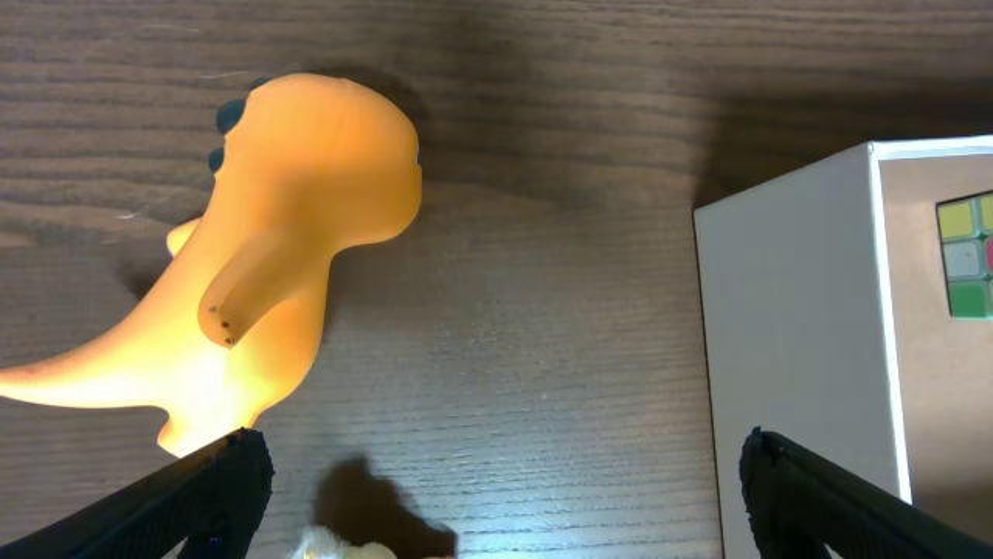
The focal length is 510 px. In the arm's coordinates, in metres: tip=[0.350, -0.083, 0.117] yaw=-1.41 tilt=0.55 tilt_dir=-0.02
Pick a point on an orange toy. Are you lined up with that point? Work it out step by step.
Orange toy: at (214, 359)
Where the gripper would land: (466, 381)
Error right in the image ~ -0.080 m
Error up in the image ~ 0.013 m
Image right, in the arm's axes = (cos(yaw), sin(yaw)) = (cos(-1.41), sin(-1.41)) = (0.160, -0.987)
Image up, in the arm's axes = (-sin(yaw), cos(yaw)) = (0.987, 0.160)
Move = error right * image right + error up * image up = -0.080 * (0.160, -0.987) + 0.013 * (0.987, 0.160) = (0.000, 0.081) m
New position = tip + move = (0.350, -0.083) + (0.000, 0.081) = (0.350, -0.002) m
Length of the move = sqrt(0.000**2 + 0.081**2) = 0.081 m
Lined up (within 0.02 m)? 0.081 >= 0.02, so no
